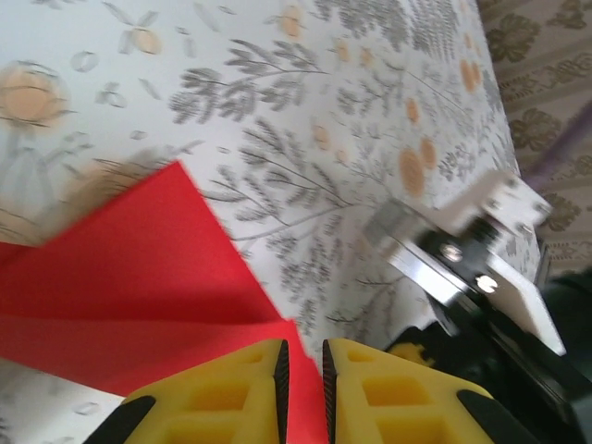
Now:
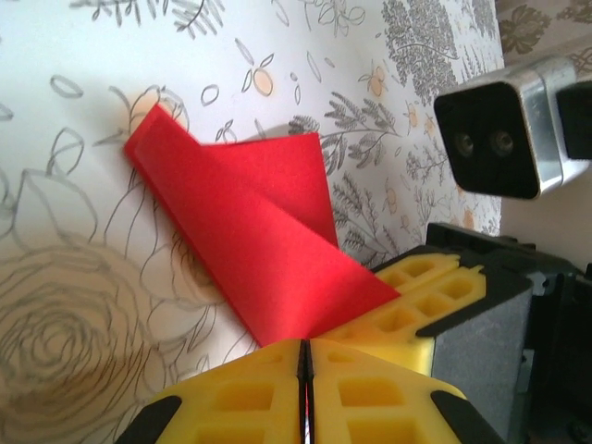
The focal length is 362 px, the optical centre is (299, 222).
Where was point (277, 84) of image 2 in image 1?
[162, 41]
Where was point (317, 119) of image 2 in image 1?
[217, 69]
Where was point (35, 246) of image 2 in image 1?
out of view
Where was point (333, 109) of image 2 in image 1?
[236, 56]
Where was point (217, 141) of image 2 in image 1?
[100, 103]
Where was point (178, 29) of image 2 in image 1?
[35, 0]
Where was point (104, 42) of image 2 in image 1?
out of view
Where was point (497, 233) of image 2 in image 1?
[467, 158]
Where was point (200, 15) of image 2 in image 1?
out of view
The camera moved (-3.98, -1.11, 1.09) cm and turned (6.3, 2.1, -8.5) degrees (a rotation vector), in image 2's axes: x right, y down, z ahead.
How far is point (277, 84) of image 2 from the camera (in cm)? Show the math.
In image 1: (162, 41)
Lens distortion: small
Corrected for the turn = (162, 41) rotated by (-6.3, -2.1, 8.5) degrees = (178, 68)
Shift in x = 178 - 277 = -99 px
Pixels from centre = 178 - 299 = -121 px
Depth = (focal length · move right - pixels from centre · move ahead) / shift = (362 · (-3.98) - (-121) · 1.09) / (-99) = (-1440.76 - (-131.89)) / (-99) = -1308.87 / (-99) = 13.2 cm
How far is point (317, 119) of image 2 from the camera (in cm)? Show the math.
In image 1: (217, 69)
Lens distortion: small
Corrected for the turn = (217, 69) rotated by (-6.3, -2.1, 8.5) degrees = (227, 102)
Shift in x = 227 - 317 = -90 px
Pixels from centre = 227 - 299 = -72 px
Depth = (focal length · move right - pixels from centre · move ahead) / shift = (362 · (-3.98) - (-72) · 1.09) / (-90) = (-1440.76 - (-78.48)) / (-90) = -1362.28 / (-90) = 15.1 cm
